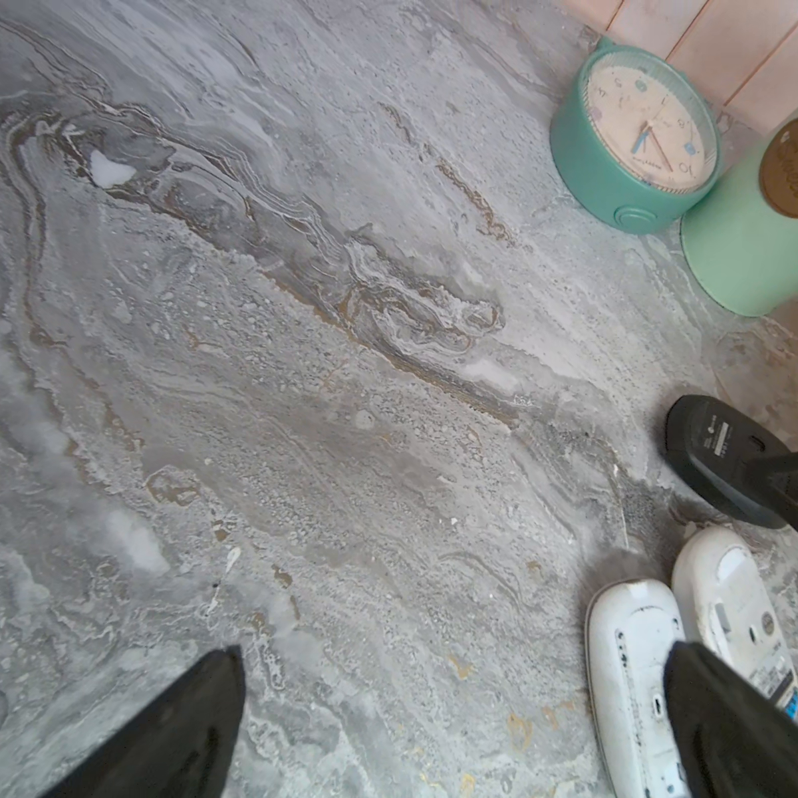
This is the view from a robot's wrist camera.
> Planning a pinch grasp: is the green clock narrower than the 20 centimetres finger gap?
yep
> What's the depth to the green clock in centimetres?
30.3 centimetres
